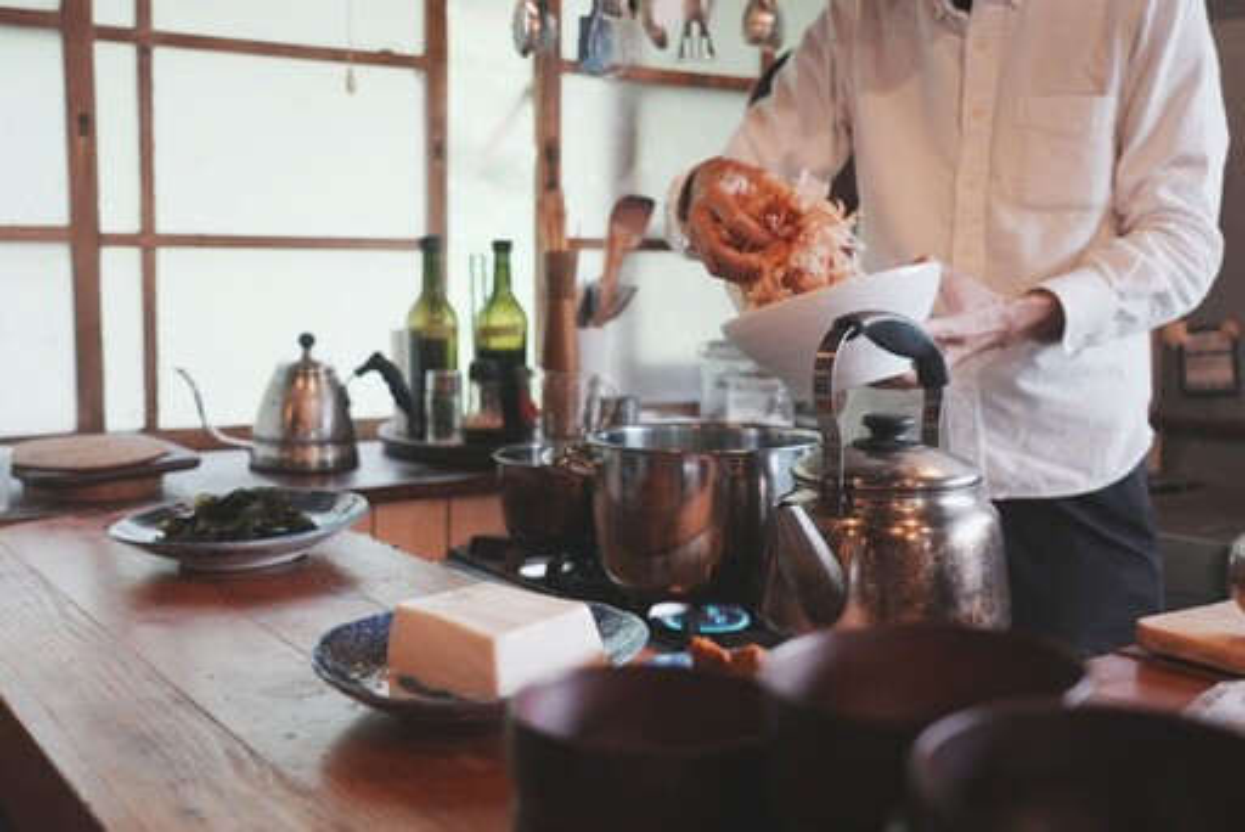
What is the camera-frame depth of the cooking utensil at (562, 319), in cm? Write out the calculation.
Opposite edges: (560, 249), (559, 373)
Real span across the line of sight: about 26.9 cm
Span in the image = sqrt((560 - 559)^2 + (373 - 249)^2) = 124 px
Focal length: about 1360 px
Depth = focal length * real span / span in the image = 1360 * 26.9 / 124 = 295.0 cm
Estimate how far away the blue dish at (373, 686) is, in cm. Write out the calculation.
Opposite edges: (310, 660), (644, 648)
Real span across the line of sight: about 26.5 cm
Span in the image = sqrt((644 - 310)^2 + (660 - 648)^2) = 334 px
Depth = focal length * real span / span in the image = 1360 * 26.5 / 334 = 107.9 cm
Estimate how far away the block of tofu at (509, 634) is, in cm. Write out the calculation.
Opposite edges: (387, 665), (594, 616)
Real span across the line of sight: about 15.6 cm
Span in the image = sqrt((594 - 387)^2 + (665 - 616)^2) = 213 px
Depth = focal length * real span / span in the image = 1360 * 15.6 / 213 = 99.6 cm
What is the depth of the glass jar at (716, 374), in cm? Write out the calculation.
Opposite edges: (722, 338), (720, 418)
Real span across the line of sight: about 21.4 cm
Span in the image = sqrt((722 - 720)^2 + (418 - 338)^2) = 80 px
Depth = focal length * real span / span in the image = 1360 * 21.4 / 80 = 363.8 cm
